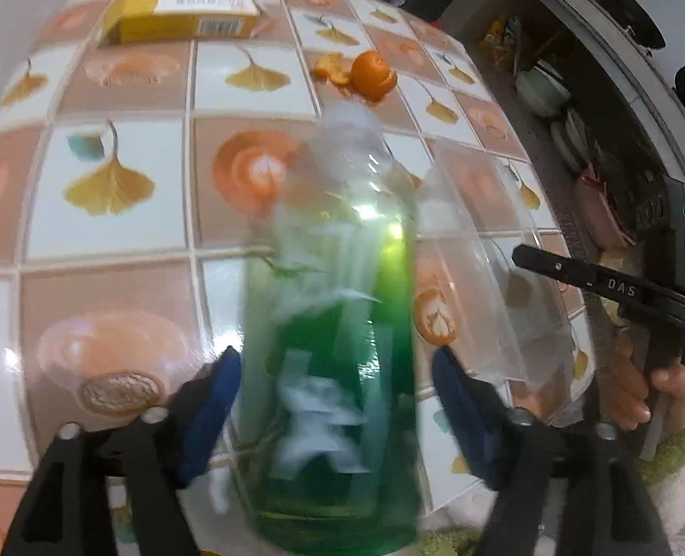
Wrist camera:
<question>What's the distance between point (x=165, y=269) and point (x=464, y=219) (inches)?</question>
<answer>8.7</answer>
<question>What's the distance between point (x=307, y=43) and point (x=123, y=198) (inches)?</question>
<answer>8.9</answer>
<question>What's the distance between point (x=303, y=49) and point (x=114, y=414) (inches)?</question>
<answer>12.1</answer>
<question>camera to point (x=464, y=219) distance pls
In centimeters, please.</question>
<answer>24.8</answer>
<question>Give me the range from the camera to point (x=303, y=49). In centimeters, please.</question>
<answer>23.9</answer>
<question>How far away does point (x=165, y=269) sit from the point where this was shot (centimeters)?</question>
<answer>13.7</answer>
